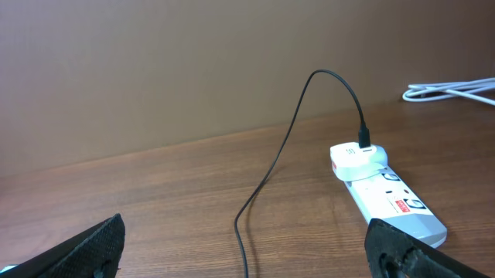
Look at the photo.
> Would someone who claims the socket @ 390,196 lies left of the image centre be mistaken?
yes
> If the hand sits mid-frame, which side of it, left or right, has more room to spare because of the socket @ 390,196?
left
> If a ripple spread out evenly in all directions from the camera, which object would it pass second, the socket @ 390,196 or the charger @ 266,174?
the charger
> A helper must lay a rope straight from the camera to one object. Which requires the longest rope, the charger @ 266,174 or the socket @ 390,196?
the charger
> In standard image coordinates, is the x value of the white adapter @ 358,157 greater than half the image width?
yes
> Which way would a fan aimed from the charger @ 266,174 at the white adapter @ 358,157 push the air, left or right as seen by the camera?
right
